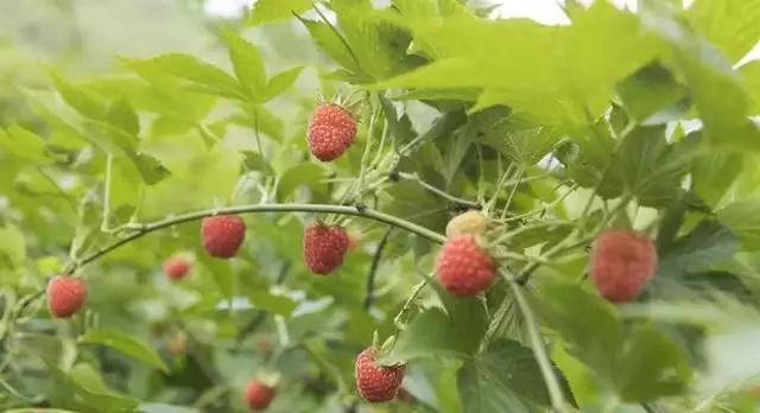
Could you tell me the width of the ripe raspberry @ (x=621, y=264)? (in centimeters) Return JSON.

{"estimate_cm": 1.9}

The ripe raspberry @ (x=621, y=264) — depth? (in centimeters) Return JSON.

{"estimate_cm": 42.0}

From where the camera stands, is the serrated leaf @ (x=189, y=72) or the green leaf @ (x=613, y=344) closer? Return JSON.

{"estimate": "green leaf"}

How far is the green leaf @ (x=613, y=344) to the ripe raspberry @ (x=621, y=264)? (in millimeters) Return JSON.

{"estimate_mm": 22}

